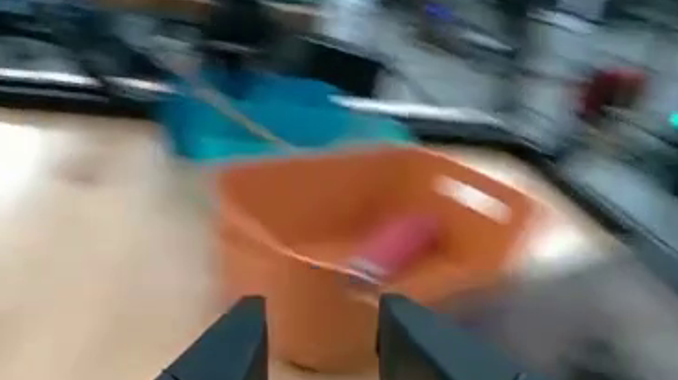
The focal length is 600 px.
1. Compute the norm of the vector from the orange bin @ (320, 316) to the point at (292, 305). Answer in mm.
17
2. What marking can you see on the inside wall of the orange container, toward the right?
A pale, whitish rectangular patch
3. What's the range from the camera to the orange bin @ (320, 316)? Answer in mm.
318
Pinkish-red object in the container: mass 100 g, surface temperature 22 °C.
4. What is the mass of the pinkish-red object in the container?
100 g
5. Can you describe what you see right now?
A motion-blurred view shows dark gripper fingers near an open orange bin holding a pinkish-red object, with something teal behind it on a pale surface and a cluttered background.
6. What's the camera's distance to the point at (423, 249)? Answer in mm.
487
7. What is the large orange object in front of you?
An open bin
